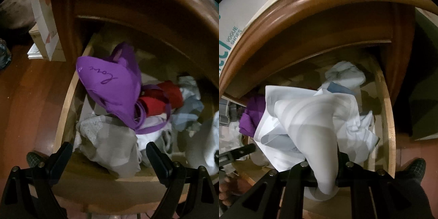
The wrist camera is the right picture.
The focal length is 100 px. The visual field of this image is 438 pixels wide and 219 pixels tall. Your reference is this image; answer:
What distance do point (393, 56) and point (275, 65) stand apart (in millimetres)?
167

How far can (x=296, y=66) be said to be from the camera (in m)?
0.272

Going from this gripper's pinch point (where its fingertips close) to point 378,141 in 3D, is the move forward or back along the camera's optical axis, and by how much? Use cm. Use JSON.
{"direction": "forward", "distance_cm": 4.8}

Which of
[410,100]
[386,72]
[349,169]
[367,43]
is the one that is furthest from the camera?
[410,100]

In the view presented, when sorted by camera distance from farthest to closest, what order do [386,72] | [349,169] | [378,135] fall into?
1. [378,135]
2. [386,72]
3. [349,169]

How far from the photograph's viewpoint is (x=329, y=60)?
0.255 m

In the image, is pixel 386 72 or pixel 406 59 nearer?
pixel 406 59

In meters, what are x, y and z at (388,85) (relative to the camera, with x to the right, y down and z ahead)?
(0.112, -0.046, 0.169)

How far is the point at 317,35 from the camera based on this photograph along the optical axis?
8.8 cm

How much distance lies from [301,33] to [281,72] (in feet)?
0.796

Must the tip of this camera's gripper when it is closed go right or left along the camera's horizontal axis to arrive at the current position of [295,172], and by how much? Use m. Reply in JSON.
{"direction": "left", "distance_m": 0.025}

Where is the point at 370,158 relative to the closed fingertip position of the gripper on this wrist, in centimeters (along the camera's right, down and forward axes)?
(8.3, 4.9, 4.6)

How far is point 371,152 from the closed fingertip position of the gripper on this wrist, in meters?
0.105

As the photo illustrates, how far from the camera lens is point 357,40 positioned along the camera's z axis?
3.74 inches

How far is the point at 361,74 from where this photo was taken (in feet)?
0.676

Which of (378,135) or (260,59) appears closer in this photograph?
(260,59)

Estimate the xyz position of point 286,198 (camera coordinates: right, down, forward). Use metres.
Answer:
(-0.025, 0.053, 0.041)

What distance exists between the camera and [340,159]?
9.1 cm

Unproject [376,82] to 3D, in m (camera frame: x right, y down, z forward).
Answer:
(0.092, -0.052, 0.178)

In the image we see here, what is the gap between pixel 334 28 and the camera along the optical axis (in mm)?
81

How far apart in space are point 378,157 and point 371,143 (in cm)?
4.2

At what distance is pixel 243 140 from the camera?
0.837 meters

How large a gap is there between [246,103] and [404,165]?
0.660m

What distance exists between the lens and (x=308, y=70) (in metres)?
0.294

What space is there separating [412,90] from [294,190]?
0.380 m

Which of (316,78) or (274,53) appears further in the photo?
(316,78)

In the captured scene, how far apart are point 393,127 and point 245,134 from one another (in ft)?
0.975
